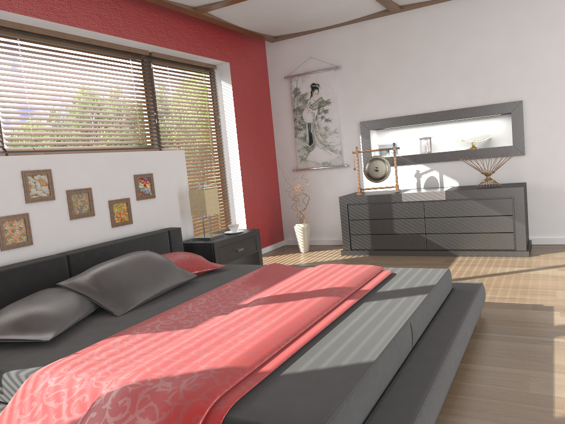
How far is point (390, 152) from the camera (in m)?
5.349
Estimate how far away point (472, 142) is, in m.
4.903
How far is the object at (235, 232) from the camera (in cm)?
440.4
